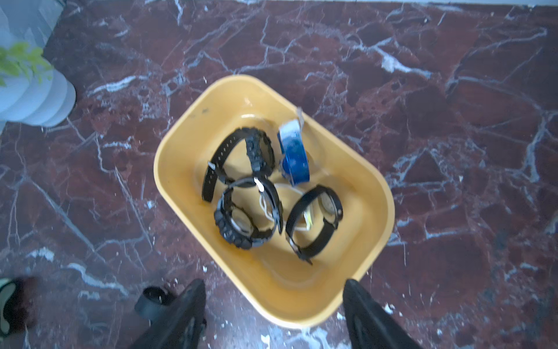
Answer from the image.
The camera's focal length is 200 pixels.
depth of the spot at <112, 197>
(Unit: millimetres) 306
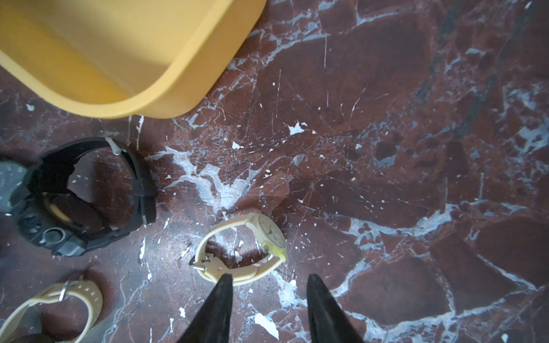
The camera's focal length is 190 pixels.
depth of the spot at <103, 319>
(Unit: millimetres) 170
